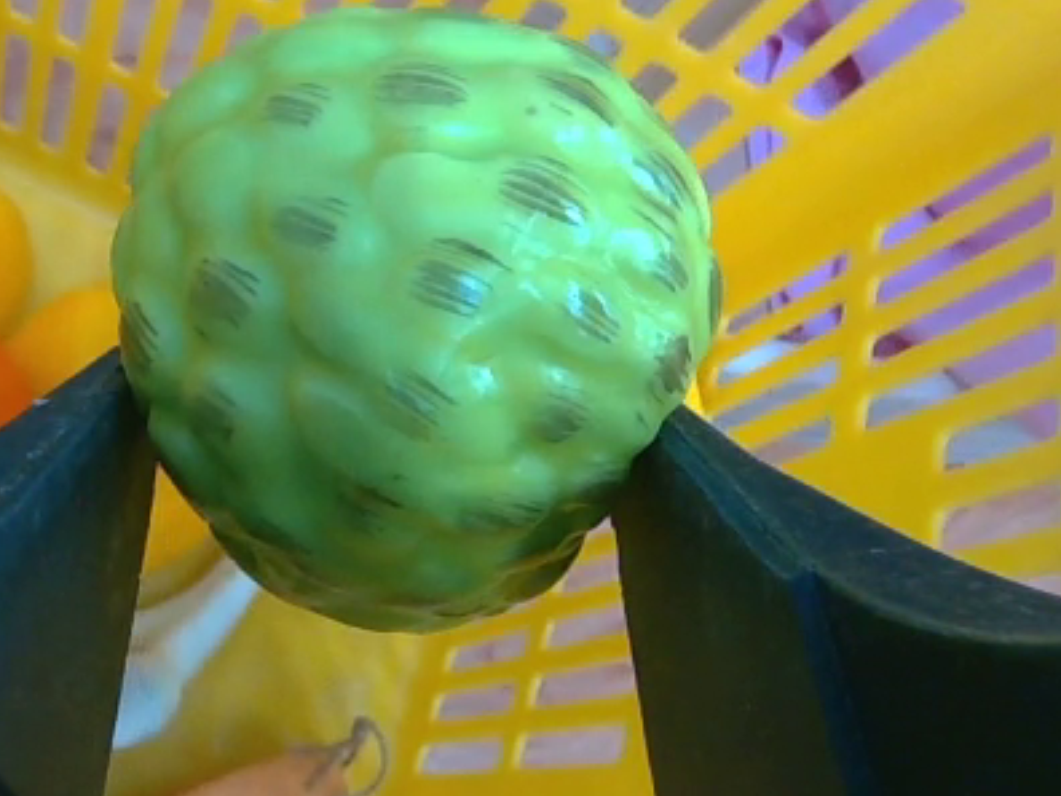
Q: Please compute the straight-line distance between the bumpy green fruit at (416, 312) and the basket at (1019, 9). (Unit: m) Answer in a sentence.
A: The estimated distance from the basket to the bumpy green fruit is 0.17 meters.
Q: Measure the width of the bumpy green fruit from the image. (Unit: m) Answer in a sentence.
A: Side to side, the width of the bumpy green fruit is about 0.07 meters.
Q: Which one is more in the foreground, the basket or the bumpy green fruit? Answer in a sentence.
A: Checking the basket against the bumpy green fruit, the one with less depth is the bumpy green fruit.
